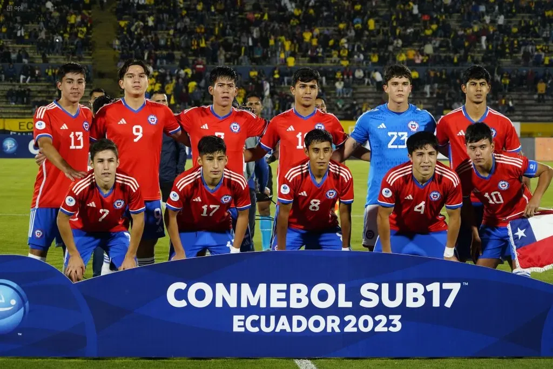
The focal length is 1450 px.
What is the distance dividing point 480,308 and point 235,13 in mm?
60949

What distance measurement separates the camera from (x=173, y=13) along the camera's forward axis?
226 ft

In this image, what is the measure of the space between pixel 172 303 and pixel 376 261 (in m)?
1.32

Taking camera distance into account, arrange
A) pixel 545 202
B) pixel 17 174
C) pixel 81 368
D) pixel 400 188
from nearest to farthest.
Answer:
1. pixel 81 368
2. pixel 400 188
3. pixel 545 202
4. pixel 17 174

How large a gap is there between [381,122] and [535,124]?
142 ft

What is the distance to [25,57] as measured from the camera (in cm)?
6137

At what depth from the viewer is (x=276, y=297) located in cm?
920

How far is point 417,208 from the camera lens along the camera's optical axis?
1164 cm

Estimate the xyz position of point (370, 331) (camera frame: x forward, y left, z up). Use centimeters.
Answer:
(929, -60, -95)

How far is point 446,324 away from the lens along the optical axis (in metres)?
9.26

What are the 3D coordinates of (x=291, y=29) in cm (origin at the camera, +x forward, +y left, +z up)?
(6906, -71, 739)

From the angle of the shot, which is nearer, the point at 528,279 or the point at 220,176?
the point at 528,279

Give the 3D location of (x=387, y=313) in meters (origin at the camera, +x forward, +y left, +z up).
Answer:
(9.25, -0.71, -0.82)

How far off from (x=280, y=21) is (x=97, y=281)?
61363mm

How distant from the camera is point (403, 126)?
1302 cm

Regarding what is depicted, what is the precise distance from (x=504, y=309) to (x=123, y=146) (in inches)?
175

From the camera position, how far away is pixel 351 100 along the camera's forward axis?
61.2 metres

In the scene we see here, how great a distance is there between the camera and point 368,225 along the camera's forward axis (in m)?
13.3

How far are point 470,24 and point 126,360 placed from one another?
204 feet

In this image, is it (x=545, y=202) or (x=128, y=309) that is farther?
(x=545, y=202)

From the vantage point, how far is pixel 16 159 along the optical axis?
46.0 meters

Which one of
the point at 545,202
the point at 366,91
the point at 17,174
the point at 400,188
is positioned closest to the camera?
the point at 400,188
